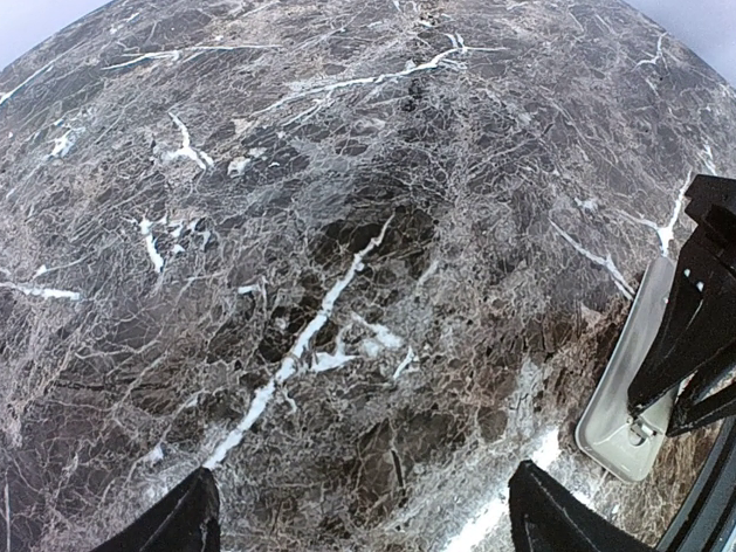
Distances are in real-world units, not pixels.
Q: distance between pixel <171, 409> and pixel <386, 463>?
10.4 centimeters
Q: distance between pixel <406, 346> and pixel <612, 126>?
25.3 centimeters
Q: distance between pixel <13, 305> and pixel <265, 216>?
17.5 centimeters
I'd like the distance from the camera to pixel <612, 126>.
27.1 centimeters
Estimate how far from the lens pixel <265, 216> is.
21.4 centimeters
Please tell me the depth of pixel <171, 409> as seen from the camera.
16.8 centimeters
